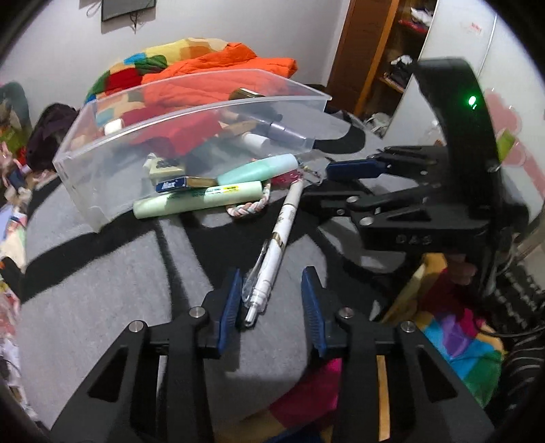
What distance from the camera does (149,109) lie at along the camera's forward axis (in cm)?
21.9

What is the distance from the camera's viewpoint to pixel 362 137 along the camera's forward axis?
0.304 m

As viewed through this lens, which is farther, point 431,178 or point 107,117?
point 107,117

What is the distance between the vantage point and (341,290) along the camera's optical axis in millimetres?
131

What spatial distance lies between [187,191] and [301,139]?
0.137 m

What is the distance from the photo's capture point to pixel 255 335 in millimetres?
107

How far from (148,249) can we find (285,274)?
10.1cm

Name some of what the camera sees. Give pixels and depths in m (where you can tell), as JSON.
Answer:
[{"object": "pale green tube", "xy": [197, 201], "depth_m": 0.153}, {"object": "white pen", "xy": [278, 245], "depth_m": 0.137}, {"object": "braided rope", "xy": [252, 208]}, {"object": "mint bottle", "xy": [255, 172], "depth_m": 0.173}, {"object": "colourful quilt", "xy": [142, 64], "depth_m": 0.538}, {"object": "clear plastic bin", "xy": [102, 164]}]

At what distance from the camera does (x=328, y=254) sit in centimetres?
14.9

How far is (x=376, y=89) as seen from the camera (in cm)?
119.2

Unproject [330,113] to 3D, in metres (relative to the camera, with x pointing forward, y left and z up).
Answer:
(0.338, -0.106, 0.195)

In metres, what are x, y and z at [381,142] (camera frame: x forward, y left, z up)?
(0.307, -0.187, 0.132)

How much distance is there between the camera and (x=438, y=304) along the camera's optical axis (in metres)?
0.168

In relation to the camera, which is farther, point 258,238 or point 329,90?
point 329,90

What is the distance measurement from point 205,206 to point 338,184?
132mm

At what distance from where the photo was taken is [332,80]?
6.619 ft

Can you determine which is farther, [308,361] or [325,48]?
[325,48]

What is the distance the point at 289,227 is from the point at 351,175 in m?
0.088
